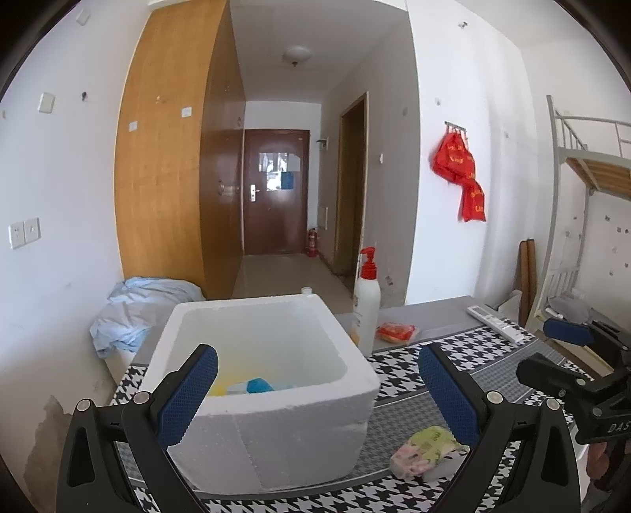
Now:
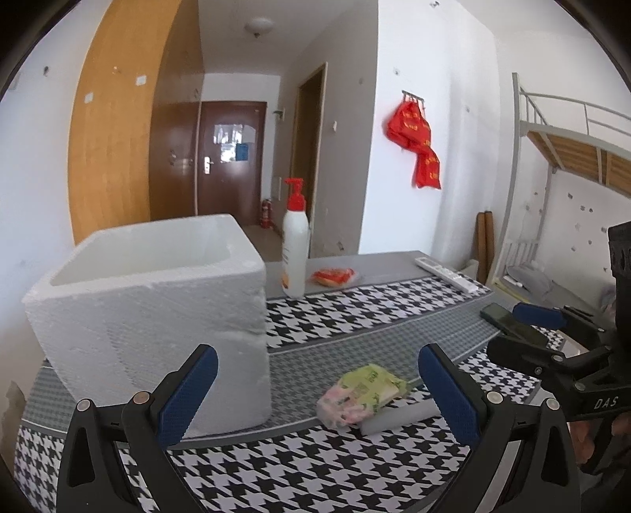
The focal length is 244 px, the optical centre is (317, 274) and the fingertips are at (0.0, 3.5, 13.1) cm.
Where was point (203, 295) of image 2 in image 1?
[331, 408]
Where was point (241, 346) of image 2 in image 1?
[350, 433]
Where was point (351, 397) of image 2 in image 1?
[418, 453]
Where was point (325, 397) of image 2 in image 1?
[397, 454]
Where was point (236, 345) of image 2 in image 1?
[348, 433]
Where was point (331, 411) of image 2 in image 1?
[402, 465]
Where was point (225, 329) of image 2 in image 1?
[342, 425]
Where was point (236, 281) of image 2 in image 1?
[360, 397]
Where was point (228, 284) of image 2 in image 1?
[354, 400]
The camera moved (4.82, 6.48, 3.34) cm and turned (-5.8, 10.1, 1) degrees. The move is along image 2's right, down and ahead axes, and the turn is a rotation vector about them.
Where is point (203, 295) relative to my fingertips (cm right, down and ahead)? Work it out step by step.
In image 1: (331, 408)
Lens distortion: too large to triangulate
Depth by eye ≈ 12.2 cm
Right of the camera ≈ -6.2 cm
Down from the camera ≈ 1.1 cm
From the fingertips = (right, down, depth) - fingertips = (-6.2, 1.1, 12.2) - (0.0, 3.5, 13.1) = (-6.2, -2.4, -0.9) cm
Would the fingertips close on that exact spot? no
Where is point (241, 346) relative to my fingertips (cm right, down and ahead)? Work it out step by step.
In image 1: (350, 433)
Lens distortion: too large to triangulate
Depth by eye ≈ 14.8 cm
Right of the camera ≈ -4.9 cm
Down from the camera ≈ 4.6 cm
From the fingertips = (right, down, depth) - fingertips = (-4.9, 4.6, 14.8) - (0.0, 3.5, 13.1) = (-4.9, 1.1, 1.7) cm
Would the fingertips close on that exact spot? maybe
